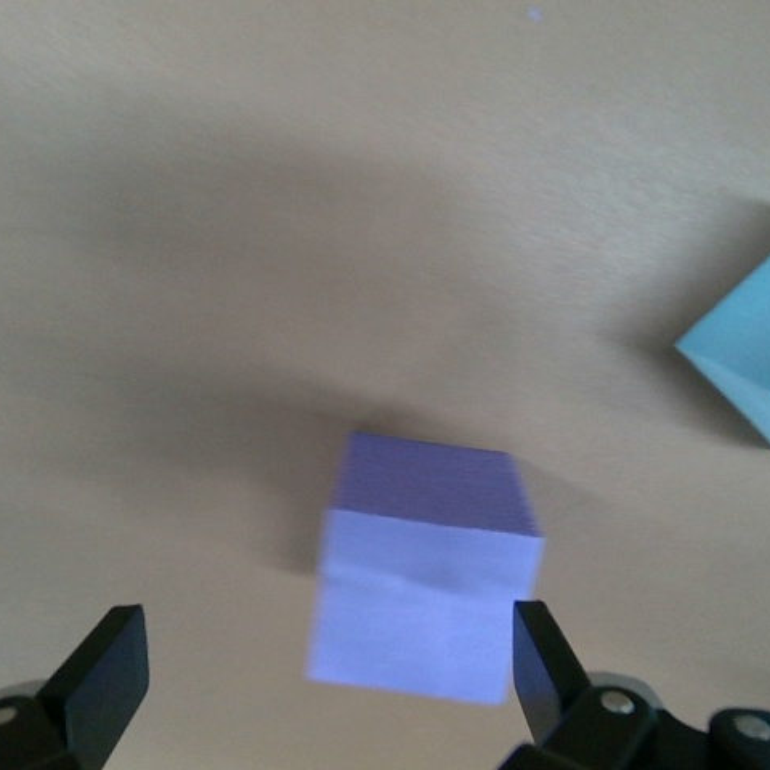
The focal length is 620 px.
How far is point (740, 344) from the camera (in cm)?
18.0
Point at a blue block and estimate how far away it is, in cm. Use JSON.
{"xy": [433, 541], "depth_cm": 17.8}
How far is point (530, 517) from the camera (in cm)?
18.6
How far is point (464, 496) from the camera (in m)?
0.193
